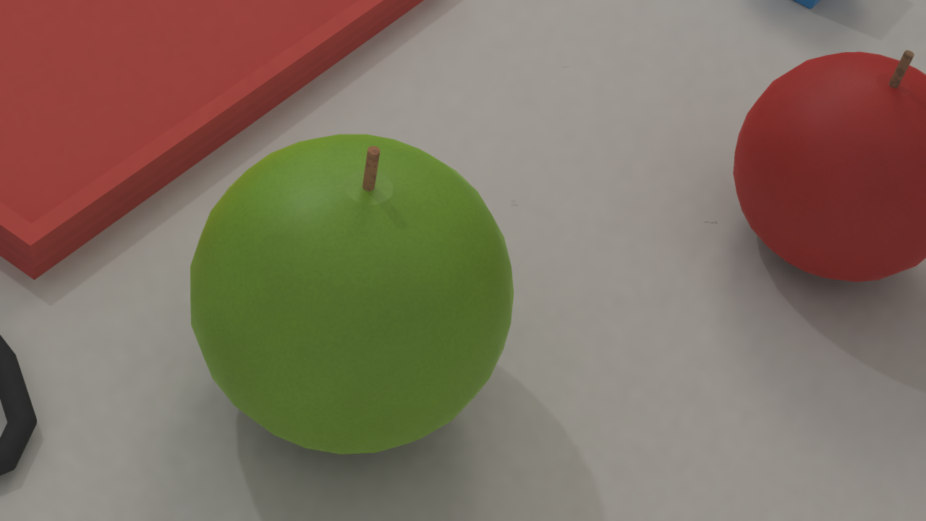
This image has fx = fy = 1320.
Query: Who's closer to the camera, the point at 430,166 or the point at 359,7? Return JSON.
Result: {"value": "point at 430,166"}
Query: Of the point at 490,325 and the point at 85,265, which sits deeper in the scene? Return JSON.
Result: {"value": "point at 85,265"}
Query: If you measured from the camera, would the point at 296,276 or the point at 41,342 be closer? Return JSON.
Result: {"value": "point at 296,276"}
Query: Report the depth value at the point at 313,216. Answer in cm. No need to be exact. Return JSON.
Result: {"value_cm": 26}
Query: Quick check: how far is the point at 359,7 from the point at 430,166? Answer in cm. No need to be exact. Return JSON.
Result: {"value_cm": 13}
